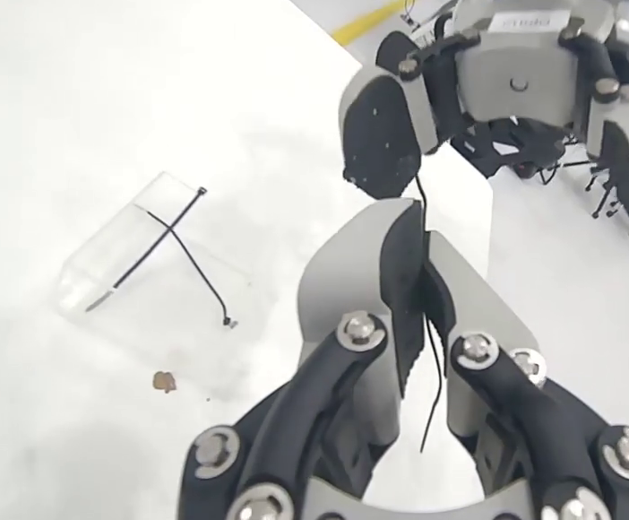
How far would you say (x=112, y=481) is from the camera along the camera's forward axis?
9.23 inches

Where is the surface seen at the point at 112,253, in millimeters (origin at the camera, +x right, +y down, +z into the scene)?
(-125, -5, 301)

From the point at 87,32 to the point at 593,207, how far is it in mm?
3605

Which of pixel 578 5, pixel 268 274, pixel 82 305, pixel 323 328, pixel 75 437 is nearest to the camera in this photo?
pixel 323 328

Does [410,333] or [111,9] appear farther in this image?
[111,9]

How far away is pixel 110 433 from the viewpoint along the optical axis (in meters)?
0.246

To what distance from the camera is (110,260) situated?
29.8 cm

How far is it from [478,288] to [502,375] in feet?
0.104

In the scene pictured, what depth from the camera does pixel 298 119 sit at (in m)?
0.495

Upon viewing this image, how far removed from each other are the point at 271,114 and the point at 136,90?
0.131 meters

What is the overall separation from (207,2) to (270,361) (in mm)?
444

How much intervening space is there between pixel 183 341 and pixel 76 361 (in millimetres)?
55

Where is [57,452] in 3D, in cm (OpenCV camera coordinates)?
(-12.0, 9.0, 23.2)

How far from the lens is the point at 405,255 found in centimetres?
11.0

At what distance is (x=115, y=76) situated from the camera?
0.386 meters

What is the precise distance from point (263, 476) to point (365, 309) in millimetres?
40

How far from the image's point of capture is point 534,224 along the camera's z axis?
239.5 centimetres

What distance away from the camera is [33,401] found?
9.42 inches

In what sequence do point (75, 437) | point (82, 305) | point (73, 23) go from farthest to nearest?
point (73, 23) → point (82, 305) → point (75, 437)

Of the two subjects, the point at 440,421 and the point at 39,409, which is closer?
the point at 39,409

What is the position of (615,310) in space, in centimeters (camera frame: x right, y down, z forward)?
(181.4, 32.8, 231.0)

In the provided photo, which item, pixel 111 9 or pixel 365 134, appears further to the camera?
pixel 111 9

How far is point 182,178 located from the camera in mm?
363
